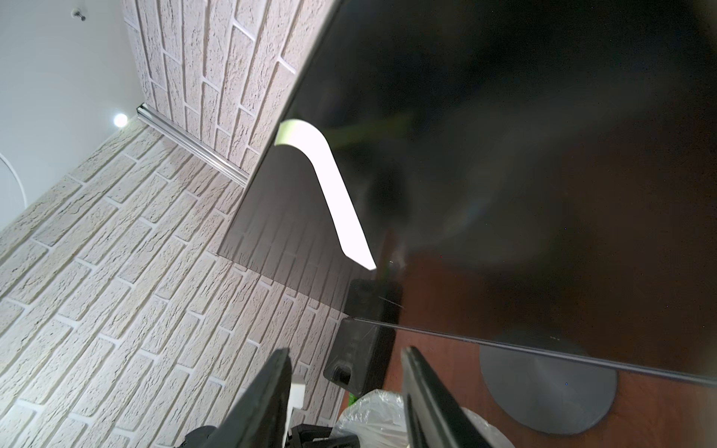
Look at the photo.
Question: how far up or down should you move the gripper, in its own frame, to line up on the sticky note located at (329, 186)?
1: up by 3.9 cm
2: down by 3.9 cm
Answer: 1

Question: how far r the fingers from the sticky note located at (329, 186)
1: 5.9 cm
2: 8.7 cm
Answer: 2

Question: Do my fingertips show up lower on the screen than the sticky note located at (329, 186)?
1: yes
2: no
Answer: 1

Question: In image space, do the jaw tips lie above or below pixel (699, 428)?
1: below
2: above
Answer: 2

